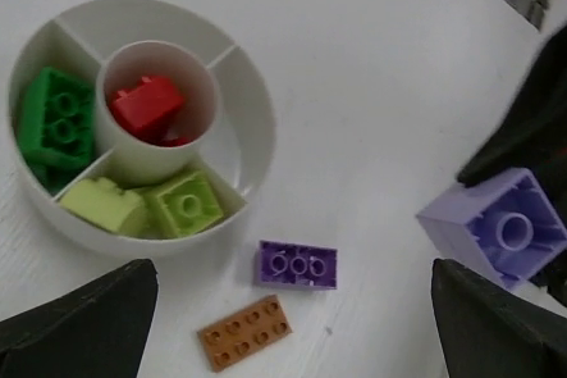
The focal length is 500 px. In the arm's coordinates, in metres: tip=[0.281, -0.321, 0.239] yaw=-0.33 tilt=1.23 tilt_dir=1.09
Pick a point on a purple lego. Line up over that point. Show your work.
Purple lego: pixel (501, 227)
Where the gripper would land: (171, 331)
Gap right in the picture ≈ 0.074 m
Gap up in the picture ≈ 0.019 m
Picture right, in the arm's axes = (cos(yaw), sin(yaw)) = (cos(-0.33), sin(-0.33)) = (0.946, -0.324)
Picture up, in the arm's axes = (-sin(yaw), cos(yaw)) = (0.324, 0.946)
Move = gap right × picture right + gap up × picture up = 0.074 × (0.946, -0.324) + 0.019 × (0.324, 0.946) = (0.076, -0.006) m
New position = tip + move = (0.281, -0.321) + (0.076, -0.006) = (0.357, -0.327) m
Distance to move = √(0.076² + (-0.006)²) = 0.076 m
Lined up to begin with (within 0.02 m)? 0.076 ≥ 0.02, so no
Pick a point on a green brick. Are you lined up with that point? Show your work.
Green brick: pixel (54, 135)
Where the gripper would land: (171, 331)
Gap right in the picture ≈ -0.083 m
Gap up in the picture ≈ 0.094 m
Picture right, in the arm's axes = (cos(yaw), sin(yaw)) = (cos(-0.33), sin(-0.33)) = (0.946, -0.324)
Picture up, in the arm's axes = (-sin(yaw), cos(yaw)) = (0.324, 0.946)
Move = gap right × picture right + gap up × picture up = -0.083 × (0.946, -0.324) + 0.094 × (0.324, 0.946) = (-0.048, 0.116) m
New position = tip + move = (0.281, -0.321) + (-0.048, 0.116) = (0.233, -0.205) m
Distance to move = √((-0.048)² + 0.116²) = 0.126 m
Lined up (within 0.02 m)? 0.126 ≥ 0.02, so no
